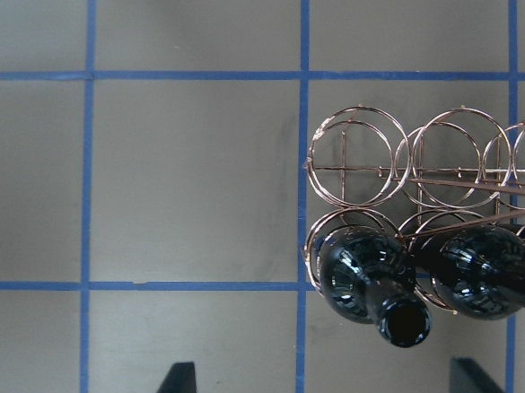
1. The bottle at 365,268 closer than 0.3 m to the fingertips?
yes
